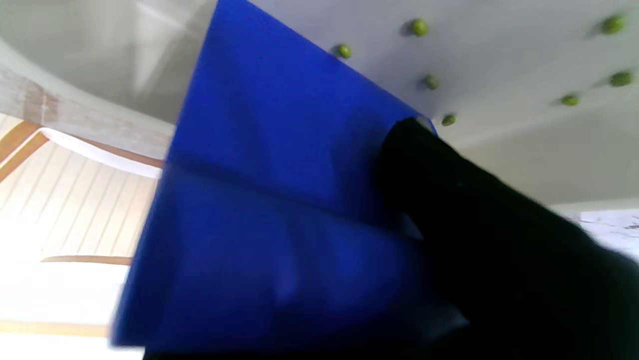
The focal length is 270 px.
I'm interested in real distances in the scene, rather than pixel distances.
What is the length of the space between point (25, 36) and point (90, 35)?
0.059 ft

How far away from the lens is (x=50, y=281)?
0.231 meters

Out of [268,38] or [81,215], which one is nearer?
[268,38]

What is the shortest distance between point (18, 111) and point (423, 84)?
330mm

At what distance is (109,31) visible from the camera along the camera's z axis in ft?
0.314

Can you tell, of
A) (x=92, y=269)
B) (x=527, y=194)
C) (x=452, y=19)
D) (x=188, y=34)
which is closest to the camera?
(x=452, y=19)

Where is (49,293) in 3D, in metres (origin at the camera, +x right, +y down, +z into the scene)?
(-0.224, 0.094, 0.227)

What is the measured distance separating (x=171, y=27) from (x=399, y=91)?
0.098m

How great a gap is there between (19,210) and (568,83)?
1.278ft

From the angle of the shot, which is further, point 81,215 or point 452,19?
point 81,215

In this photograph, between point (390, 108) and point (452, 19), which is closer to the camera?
point (452, 19)

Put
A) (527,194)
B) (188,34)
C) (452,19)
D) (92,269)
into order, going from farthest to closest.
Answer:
(92,269), (527,194), (188,34), (452,19)

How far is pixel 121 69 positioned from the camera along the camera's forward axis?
9.9cm

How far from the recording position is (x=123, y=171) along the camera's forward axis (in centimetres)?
29.3

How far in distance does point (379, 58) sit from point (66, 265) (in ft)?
1.001

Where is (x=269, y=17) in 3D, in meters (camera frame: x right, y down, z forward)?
(-0.016, -0.059, 0.097)

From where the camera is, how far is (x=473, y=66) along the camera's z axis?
10.5 cm

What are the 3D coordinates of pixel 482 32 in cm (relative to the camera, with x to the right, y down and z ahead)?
(5.7, -5.0, 9.1)

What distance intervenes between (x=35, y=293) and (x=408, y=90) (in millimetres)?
322

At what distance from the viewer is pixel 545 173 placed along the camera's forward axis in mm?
132

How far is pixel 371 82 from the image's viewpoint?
0.119 metres

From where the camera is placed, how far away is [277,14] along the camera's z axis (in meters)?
0.096

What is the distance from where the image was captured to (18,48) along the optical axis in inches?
3.08
